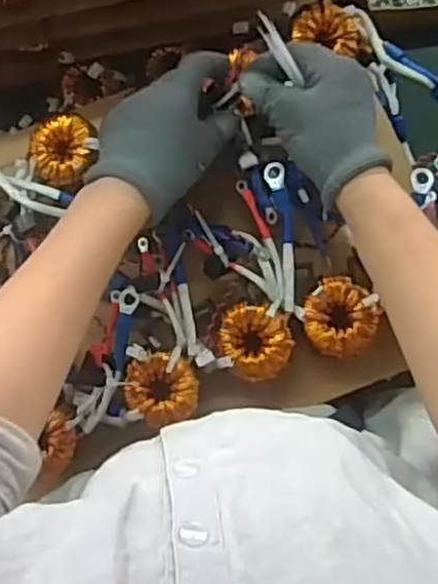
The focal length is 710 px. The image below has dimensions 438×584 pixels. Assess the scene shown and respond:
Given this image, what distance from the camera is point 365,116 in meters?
0.485

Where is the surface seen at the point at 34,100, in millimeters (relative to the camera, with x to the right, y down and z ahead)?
(-186, -194, 683)

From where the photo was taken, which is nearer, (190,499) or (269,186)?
(190,499)

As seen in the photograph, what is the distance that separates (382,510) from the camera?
0.365 m

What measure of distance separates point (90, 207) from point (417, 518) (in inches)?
10.53

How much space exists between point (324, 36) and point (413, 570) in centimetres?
42.5

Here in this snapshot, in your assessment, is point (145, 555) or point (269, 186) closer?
point (145, 555)

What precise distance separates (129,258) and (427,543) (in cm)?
30.7

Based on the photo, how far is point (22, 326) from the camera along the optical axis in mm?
414

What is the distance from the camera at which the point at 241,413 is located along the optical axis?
44.8 cm

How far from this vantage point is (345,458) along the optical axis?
391 millimetres

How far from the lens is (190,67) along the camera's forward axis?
0.503 meters

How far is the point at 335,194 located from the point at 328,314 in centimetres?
11.4

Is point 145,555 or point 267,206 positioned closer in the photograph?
point 145,555

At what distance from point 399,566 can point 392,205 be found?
225 millimetres

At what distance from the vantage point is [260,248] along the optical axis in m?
0.567

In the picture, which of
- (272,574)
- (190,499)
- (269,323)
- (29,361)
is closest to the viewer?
(272,574)

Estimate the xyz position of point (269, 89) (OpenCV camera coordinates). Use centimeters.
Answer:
(3.5, -14.4, 49.7)

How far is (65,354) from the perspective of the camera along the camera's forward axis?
17.53 inches

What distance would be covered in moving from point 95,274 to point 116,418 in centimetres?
15.1

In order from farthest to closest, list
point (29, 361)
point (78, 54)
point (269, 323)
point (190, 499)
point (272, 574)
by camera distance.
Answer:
point (78, 54)
point (269, 323)
point (29, 361)
point (190, 499)
point (272, 574)

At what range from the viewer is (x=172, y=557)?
0.322 metres

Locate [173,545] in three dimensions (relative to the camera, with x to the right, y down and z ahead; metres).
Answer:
(-0.022, 0.115, 0.332)
